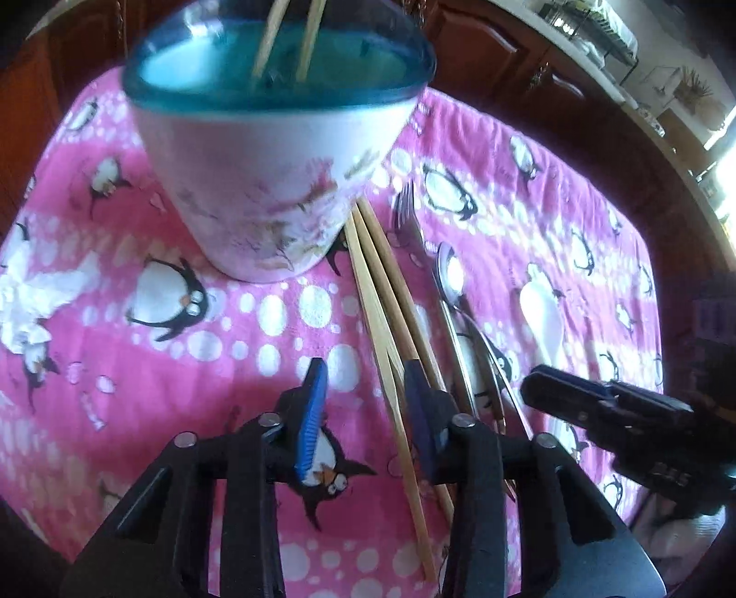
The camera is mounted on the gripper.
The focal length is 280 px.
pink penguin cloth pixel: 184,367
